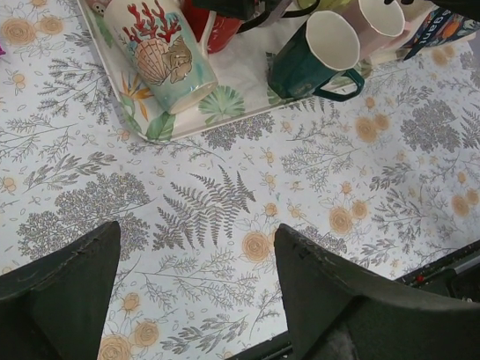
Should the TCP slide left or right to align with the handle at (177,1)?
left
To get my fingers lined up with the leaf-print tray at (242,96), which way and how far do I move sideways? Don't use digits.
right by six centimetres
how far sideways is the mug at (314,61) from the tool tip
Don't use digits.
right by fourteen centimetres
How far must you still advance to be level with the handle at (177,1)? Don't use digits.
thirty-five centimetres
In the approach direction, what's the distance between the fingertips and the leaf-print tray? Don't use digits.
thirty-four centimetres
